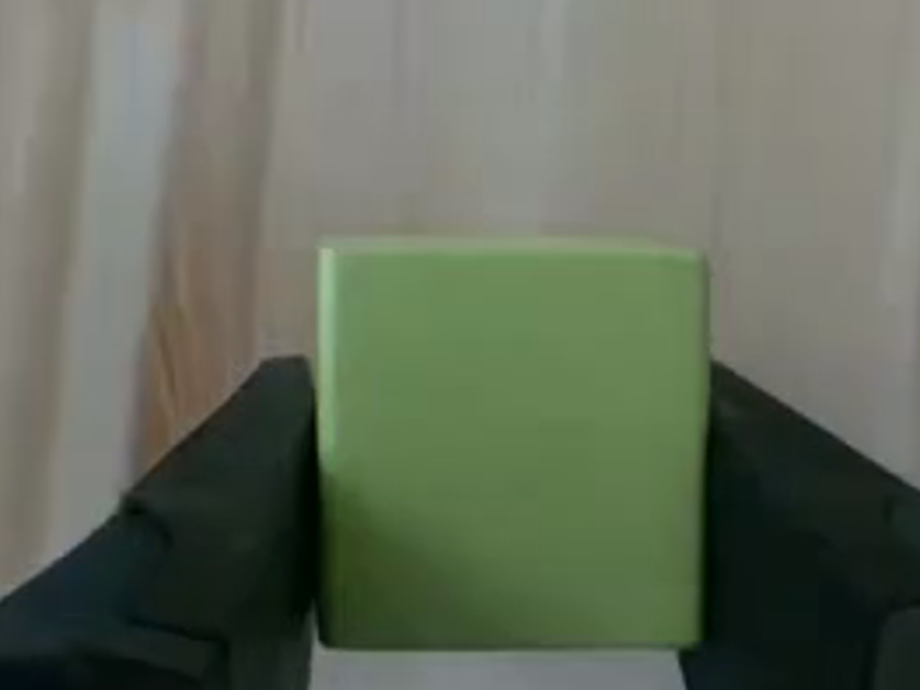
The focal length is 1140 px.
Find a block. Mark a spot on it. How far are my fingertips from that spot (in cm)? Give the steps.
Where the fingertips would meet: at (484, 415), depth ≈ 11.0 cm
Block: at (505, 348), depth ≈ 8.4 cm
Forward = object depth - fingertip depth = 8.4 - 11.0 = -2.6 cm
Right of the fingertips ≈ -0.1 cm
Down from the fingertips ≈ -0.9 cm
Straight-line distance = sqrt(forward^2 + right^2 + down^2) = sqrt((-2.6)^2 + (-0.1)^2 + (-0.9)^2) = 2.8 cm
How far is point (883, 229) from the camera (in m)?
0.140
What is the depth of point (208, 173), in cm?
12.6
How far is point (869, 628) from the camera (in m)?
0.062
